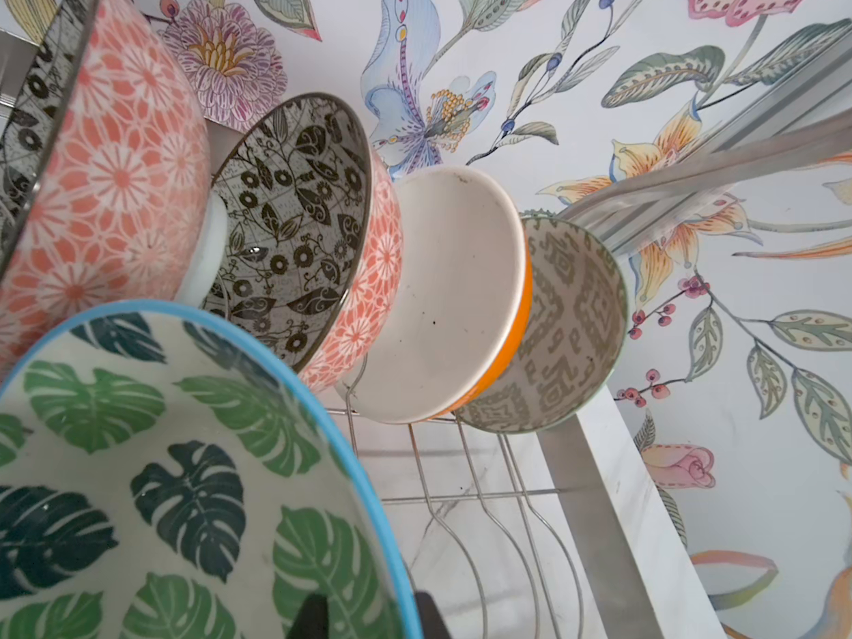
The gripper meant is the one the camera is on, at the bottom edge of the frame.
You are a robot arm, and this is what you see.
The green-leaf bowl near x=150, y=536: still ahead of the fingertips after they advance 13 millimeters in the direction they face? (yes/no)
yes
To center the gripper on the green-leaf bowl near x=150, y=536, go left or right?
left
